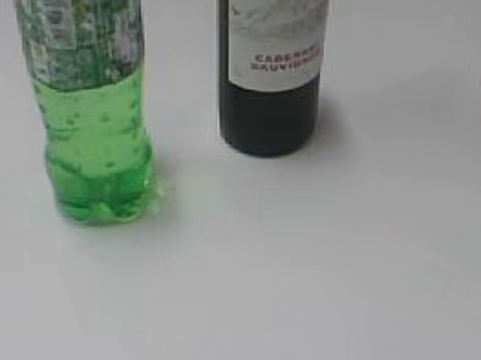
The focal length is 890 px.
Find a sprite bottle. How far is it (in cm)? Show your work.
Pixel: (83, 70)
Edge pixels: (23, 48), (144, 40)
Apparent size = sqrt((144 - 23)**2 + (48 - 40)**2) = 121 px
Physical size ~ 5.8 cm
Distance = focal length * physical size / apparent size = 890 * 5.8 / 121 = 42.7 cm
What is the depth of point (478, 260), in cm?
47.9
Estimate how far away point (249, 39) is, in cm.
48.0
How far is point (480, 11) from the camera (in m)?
0.648
